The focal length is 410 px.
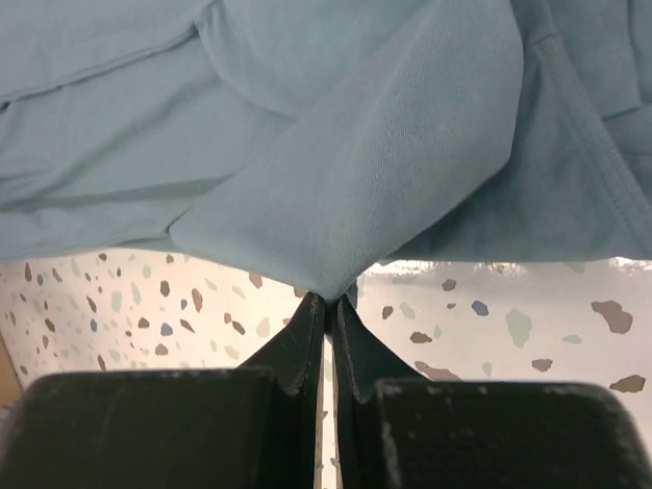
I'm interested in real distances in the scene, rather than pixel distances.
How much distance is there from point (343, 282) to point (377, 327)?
123 millimetres

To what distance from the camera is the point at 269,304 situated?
0.984 ft

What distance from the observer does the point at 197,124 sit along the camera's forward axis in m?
0.292

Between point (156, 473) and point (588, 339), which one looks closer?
point (156, 473)

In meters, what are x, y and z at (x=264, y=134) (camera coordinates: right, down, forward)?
(-0.040, -0.071, 0.266)

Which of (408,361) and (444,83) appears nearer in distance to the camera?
(444,83)

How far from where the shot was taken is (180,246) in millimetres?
283

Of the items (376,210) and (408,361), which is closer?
(376,210)

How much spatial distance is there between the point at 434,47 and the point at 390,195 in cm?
6.2

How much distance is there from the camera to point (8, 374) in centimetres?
57.4

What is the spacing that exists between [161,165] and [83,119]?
0.101m

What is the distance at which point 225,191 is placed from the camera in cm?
25.7

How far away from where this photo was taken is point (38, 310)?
493 mm

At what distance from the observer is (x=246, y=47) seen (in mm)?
257

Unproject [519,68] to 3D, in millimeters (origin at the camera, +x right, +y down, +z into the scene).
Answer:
(80, -73, 168)

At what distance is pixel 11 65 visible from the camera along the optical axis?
387mm

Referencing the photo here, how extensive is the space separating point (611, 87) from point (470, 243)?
89 millimetres

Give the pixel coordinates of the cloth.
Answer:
[345, 172]
